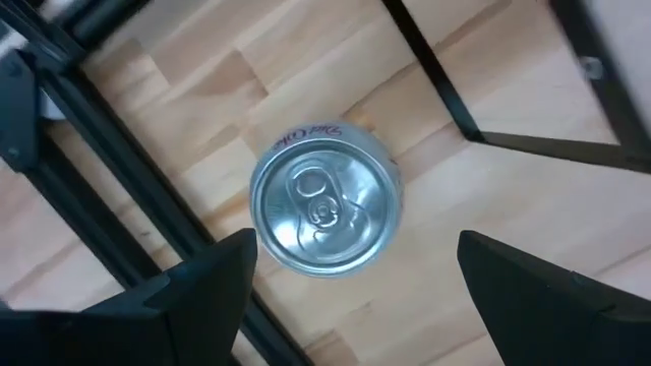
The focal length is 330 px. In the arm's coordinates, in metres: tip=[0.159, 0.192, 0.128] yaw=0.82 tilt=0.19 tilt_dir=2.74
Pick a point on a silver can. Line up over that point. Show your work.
Silver can: pixel (327, 184)
Spot straight below the gripper: (358, 230)
Error right in the picture ≈ -0.011 m
Error up in the picture ≈ 0.017 m
Picture right, in the arm's axes = (cos(yaw), sin(yaw)) = (cos(0.82), sin(0.82)) = (0.682, 0.731)
Picture up, in the arm's axes = (-sin(yaw), cos(yaw)) = (-0.731, 0.682)
Move = error right · picture right + error up · picture up = -0.011 · (0.682, 0.731) + 0.017 · (-0.731, 0.682) = (-0.020, 0.004) m
Target = tip + move = (0.159, 0.192) + (-0.020, 0.004) = (0.139, 0.196) m
Distance to move = √((-0.020)² + 0.004²) = 0.02040 m
Lined up before moving (within 0.02 m)? 0.02040 ≥ 0.02, so no
